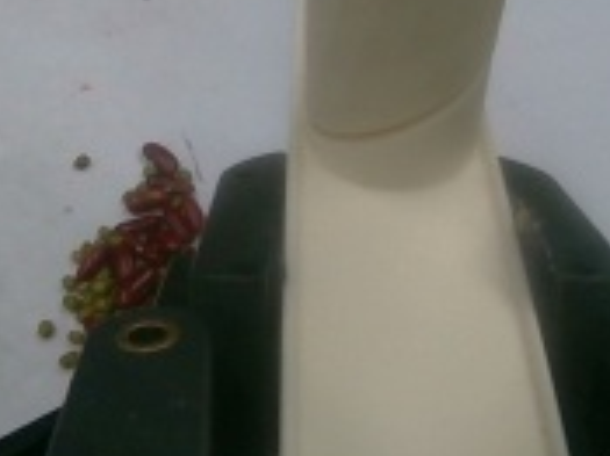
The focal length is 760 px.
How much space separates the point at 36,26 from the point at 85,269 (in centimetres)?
12.5

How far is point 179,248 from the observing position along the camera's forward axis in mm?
234

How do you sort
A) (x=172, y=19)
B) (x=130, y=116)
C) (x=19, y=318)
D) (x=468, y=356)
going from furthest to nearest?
(x=172, y=19) → (x=130, y=116) → (x=19, y=318) → (x=468, y=356)

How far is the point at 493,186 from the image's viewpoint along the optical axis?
0.095 m

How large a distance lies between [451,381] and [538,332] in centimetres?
1.1

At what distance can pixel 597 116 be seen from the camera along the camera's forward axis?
1.039 feet

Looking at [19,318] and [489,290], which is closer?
[489,290]

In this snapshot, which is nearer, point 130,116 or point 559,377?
point 559,377

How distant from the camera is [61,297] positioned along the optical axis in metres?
0.223

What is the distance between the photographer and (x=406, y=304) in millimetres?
84

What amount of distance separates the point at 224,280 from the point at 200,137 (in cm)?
20.0

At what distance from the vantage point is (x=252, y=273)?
81 millimetres

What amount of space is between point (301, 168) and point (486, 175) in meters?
0.024

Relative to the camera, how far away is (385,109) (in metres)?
0.095

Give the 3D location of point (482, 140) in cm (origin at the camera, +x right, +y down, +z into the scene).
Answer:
(2.4, -1.2, 10.2)

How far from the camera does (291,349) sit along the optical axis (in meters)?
0.081

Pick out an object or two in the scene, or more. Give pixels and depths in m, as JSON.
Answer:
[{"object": "brush", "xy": [402, 210], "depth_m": 0.093}]

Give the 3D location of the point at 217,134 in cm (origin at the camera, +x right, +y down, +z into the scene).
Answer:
(-3.1, -3.4, 27.5)
